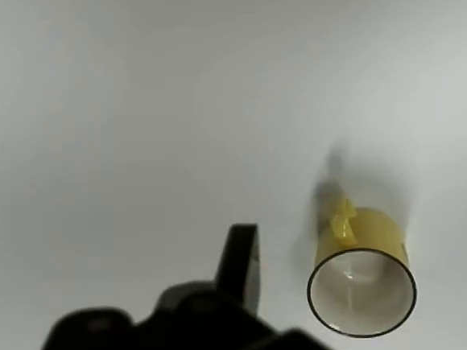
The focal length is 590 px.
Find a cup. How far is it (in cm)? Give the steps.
Pixel: (361, 288)
Edge pixels: (352, 336), (379, 211)
Size in pixels = √((379 - 352)² + (336 - 211)²) = 128 px
Real size ≈ 12.1 cm
Distance from the camera = focal length × real size / size in pixels = 590 × 12.1 / 128 = 55.8 cm
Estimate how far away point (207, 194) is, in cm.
59.2
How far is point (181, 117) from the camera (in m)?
0.557
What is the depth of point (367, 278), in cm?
60.0
